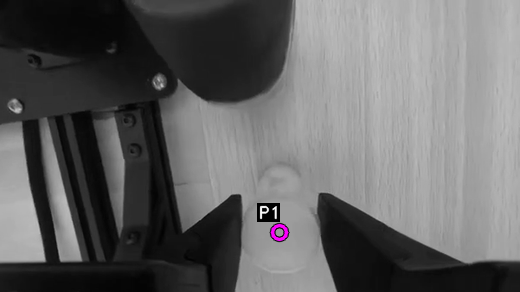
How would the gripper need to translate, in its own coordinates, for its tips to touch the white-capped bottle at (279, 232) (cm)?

Shift 0.1 centimetres left, 0.1 centimetres down and 1.5 centimetres back.

